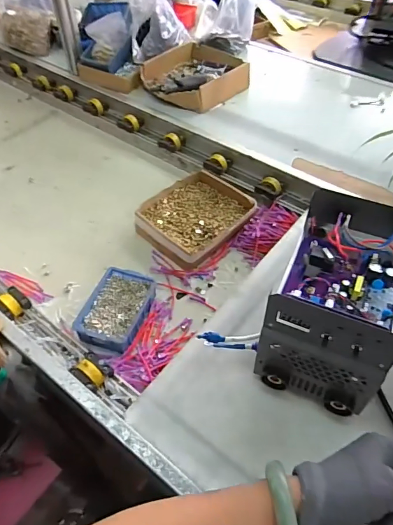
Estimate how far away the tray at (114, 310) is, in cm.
73.5
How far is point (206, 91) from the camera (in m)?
1.104
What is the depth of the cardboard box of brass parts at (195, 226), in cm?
89.3
